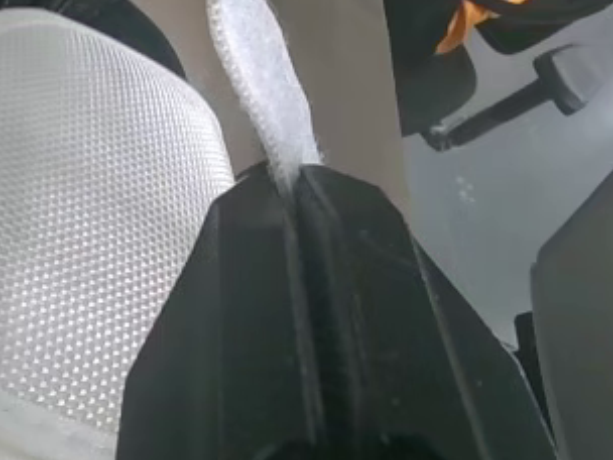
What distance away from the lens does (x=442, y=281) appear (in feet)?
0.235

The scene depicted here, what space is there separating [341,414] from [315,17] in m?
0.281

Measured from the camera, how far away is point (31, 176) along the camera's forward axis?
12.6 centimetres

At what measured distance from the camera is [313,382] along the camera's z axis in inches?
2.42

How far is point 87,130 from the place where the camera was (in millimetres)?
150

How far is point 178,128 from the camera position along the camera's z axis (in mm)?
165

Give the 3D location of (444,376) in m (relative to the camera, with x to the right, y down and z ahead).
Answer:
(0.010, 0.011, 0.063)

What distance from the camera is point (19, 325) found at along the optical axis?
4.45 inches

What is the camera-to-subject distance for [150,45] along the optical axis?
204 mm

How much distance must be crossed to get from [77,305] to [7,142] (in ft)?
0.101

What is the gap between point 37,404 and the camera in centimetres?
11.1

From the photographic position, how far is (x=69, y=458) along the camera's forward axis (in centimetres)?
11.5

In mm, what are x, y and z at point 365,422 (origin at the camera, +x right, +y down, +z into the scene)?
(4, 14, 60)

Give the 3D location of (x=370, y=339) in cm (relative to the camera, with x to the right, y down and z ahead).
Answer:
(0.5, 0.9, 6.4)

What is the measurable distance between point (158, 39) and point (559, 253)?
0.228 metres
